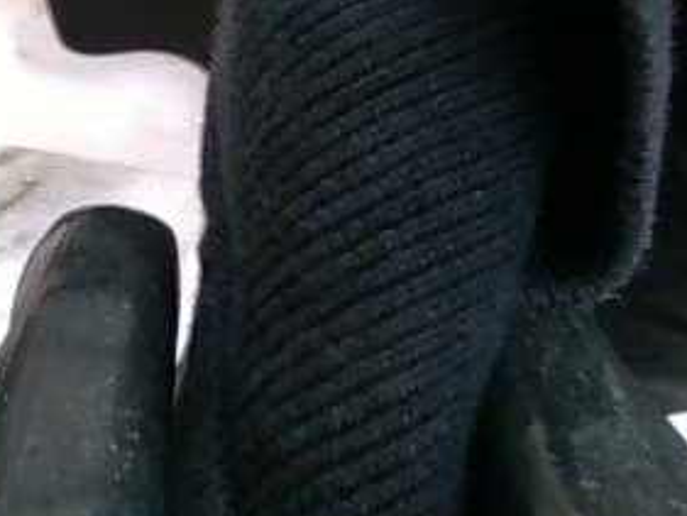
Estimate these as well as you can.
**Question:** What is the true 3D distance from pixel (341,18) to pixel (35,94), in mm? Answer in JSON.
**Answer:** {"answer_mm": 1100}

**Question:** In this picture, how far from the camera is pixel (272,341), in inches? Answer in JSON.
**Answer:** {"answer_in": 2.5}

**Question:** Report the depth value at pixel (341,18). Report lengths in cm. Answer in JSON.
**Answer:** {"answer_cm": 6.2}

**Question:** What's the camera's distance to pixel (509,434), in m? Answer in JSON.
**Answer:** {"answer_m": 0.064}

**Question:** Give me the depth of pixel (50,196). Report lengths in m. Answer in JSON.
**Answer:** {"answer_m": 1.004}

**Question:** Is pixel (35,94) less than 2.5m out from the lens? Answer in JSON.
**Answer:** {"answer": true}

